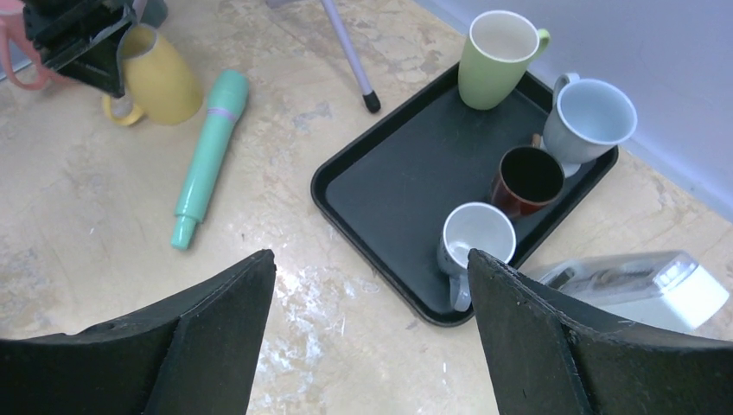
Query: If the yellow mug at pixel (165, 83) and the pale blue mug at pixel (592, 117) were packed into a tray keeping their left-to-right order from the photo, which end would the pale blue mug at pixel (592, 117) go in, left or right?
A) right
B) left
Result: A
Query: If a cursor that belongs on the pale blue mug at pixel (592, 117) sat on the white mug at pixel (471, 238) instead, which way would it be off, left or right?
A) right
B) left
Result: B
